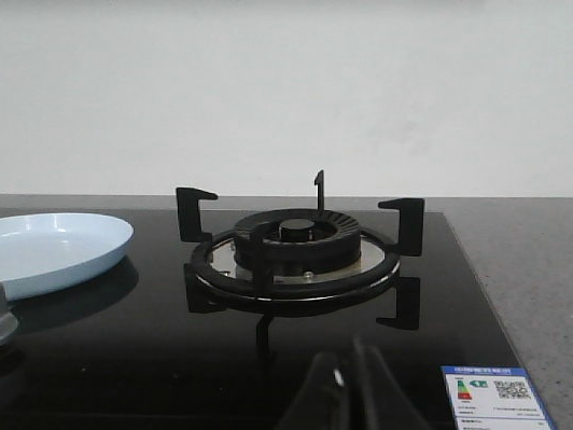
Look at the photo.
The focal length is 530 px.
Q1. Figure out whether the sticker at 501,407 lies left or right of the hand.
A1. Right

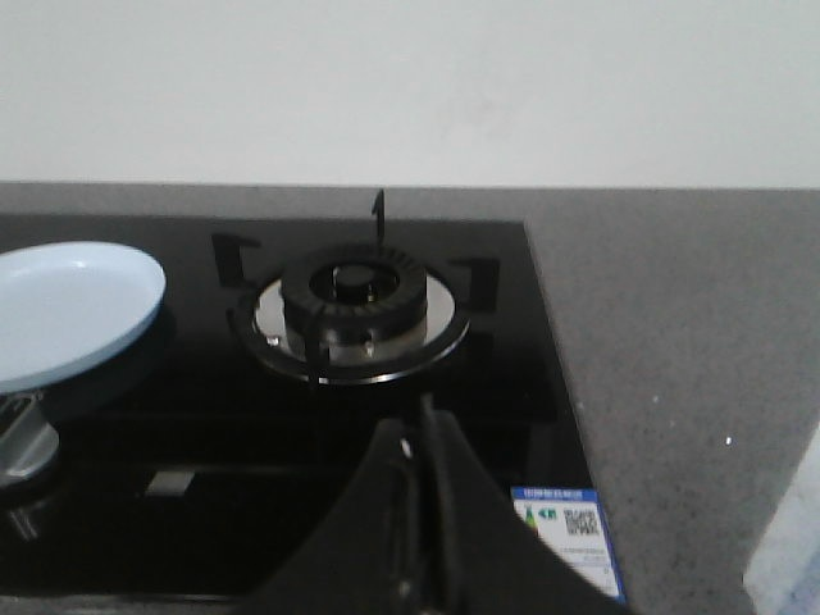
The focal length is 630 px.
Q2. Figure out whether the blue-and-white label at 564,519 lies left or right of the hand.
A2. Right

